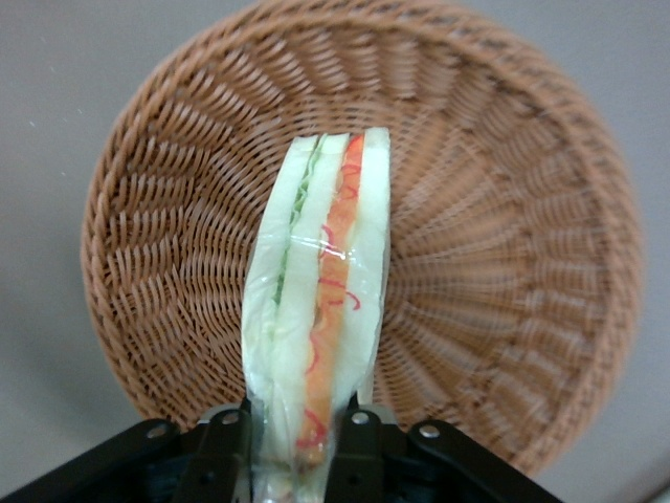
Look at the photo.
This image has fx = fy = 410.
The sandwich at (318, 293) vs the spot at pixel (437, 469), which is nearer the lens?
The spot at pixel (437, 469), by the look of it.
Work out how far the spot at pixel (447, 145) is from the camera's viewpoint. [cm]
Depth: 22.9 cm.
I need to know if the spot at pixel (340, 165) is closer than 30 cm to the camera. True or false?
True.
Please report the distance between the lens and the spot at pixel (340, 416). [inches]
I'd estimate 5.2 in.
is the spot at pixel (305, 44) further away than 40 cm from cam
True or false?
False.
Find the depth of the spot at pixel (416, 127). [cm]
About 22.9 cm.
